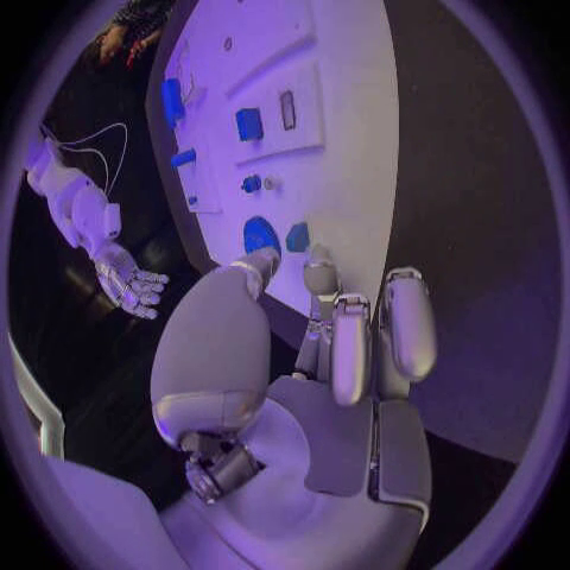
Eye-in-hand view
Between the point at [361, 115] and the peg at [298, 235], which is nearer the lens?
point at [361, 115]
How far off is the gear at [261, 233] from whoever took this picture? Use centimeters.
17.8
Tell me the distance between the gear at [261, 233] and the peg at [298, 235]. Use centimeters.
5.5
Checking: how far is the point at [360, 135] from my camera right now? Use centimeters.
8.2
So how far away from us is the point at [317, 184] in this picture? Use centimeters.
12.2
